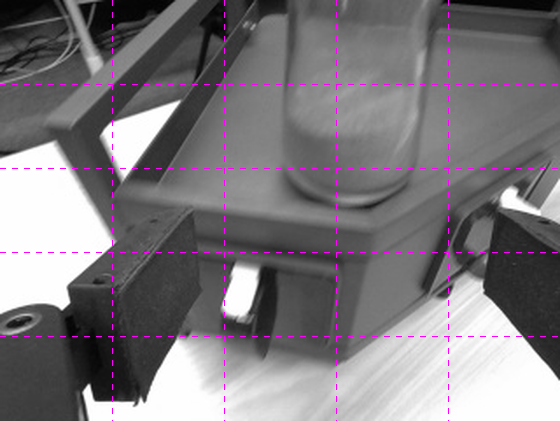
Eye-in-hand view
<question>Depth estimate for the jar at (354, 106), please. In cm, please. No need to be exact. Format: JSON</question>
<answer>{"estimate_cm": 16}</answer>
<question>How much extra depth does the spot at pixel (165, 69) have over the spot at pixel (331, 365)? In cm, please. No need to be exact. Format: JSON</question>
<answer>{"estimate_cm": 193}</answer>
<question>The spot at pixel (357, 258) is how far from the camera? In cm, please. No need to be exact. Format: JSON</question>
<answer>{"estimate_cm": 15}</answer>
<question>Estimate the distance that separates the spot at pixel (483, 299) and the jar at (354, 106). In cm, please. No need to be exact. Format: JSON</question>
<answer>{"estimate_cm": 19}</answer>
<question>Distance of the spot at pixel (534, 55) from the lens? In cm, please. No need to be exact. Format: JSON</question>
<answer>{"estimate_cm": 28}</answer>
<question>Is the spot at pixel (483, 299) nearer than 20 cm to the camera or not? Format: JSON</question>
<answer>{"estimate": false}</answer>
